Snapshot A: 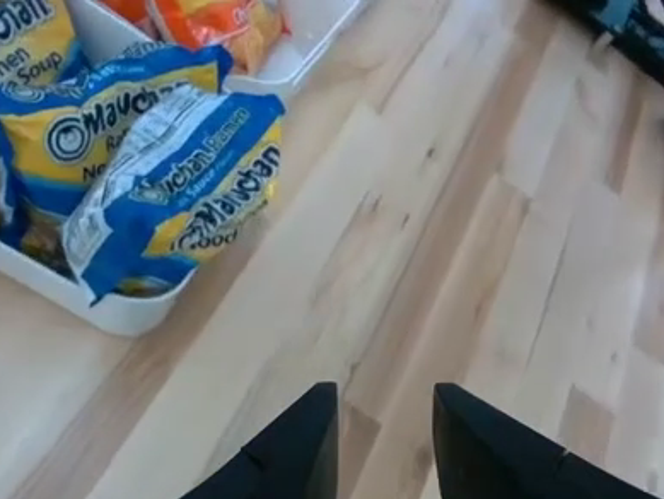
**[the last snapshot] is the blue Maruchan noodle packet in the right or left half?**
Left.

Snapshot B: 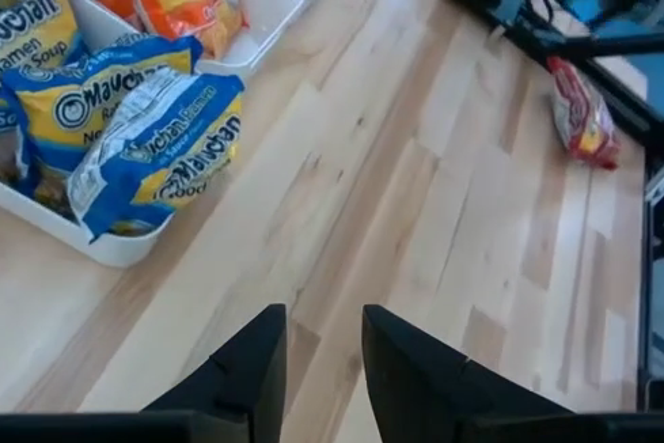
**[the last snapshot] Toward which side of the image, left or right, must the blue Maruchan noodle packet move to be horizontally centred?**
Right.

